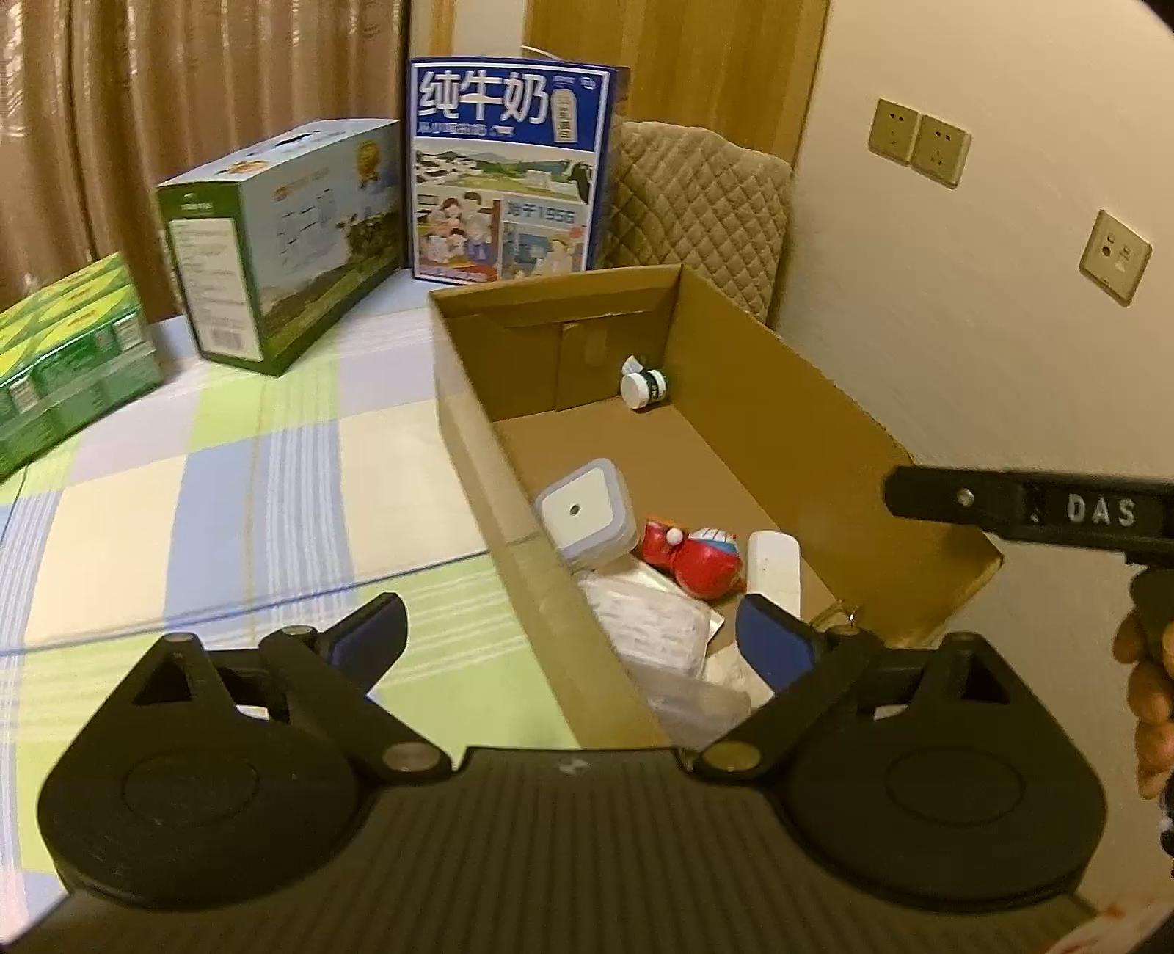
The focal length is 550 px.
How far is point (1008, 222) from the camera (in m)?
0.493
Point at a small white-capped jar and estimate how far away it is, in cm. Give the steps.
Location: (642, 382)
Opposite edges: (620, 394), (667, 383)
Apparent size = sqrt((667 - 620)**2 + (394 - 383)**2) = 48 px
True size ~ 4.3 cm
Depth = focal length * true size / apparent size = 550 * 4.3 / 48 = 49.3 cm
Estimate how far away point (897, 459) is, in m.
0.281
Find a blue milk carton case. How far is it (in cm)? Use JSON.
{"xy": [509, 172], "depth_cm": 51.9}
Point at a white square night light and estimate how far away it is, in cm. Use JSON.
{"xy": [582, 517], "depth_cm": 33.7}
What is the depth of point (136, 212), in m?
0.940
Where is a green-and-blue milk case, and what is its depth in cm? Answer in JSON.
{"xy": [282, 243], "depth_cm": 42.2}
